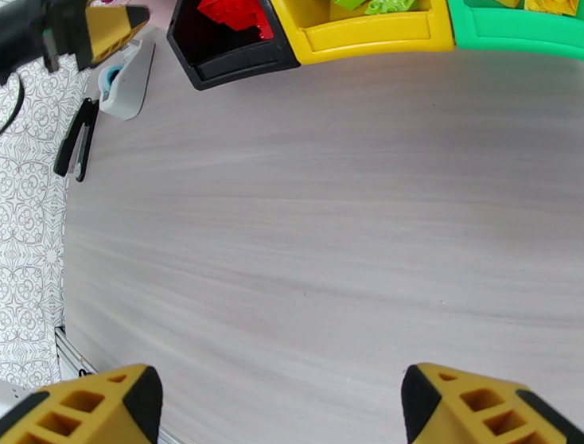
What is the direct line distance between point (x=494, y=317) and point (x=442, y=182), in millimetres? 97 millimeters.
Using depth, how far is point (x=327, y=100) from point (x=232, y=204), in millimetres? 125 millimeters.
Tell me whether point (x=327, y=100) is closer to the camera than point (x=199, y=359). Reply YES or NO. YES.
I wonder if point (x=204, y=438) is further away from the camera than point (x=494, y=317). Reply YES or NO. YES.
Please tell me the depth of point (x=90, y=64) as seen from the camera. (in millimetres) 210 millimeters.
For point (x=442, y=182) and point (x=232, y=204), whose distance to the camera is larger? Point (x=232, y=204).
